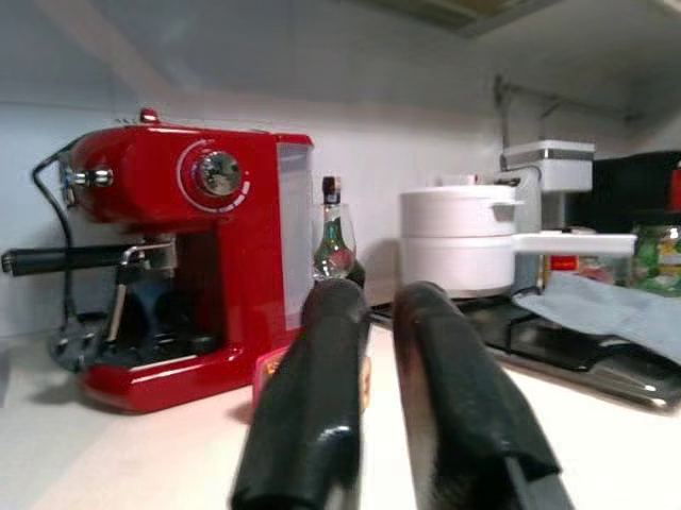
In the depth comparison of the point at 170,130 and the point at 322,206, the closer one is the point at 170,130.
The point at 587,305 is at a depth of 58 centimetres.
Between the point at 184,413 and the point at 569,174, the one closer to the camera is the point at 184,413.
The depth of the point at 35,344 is 56 centimetres.
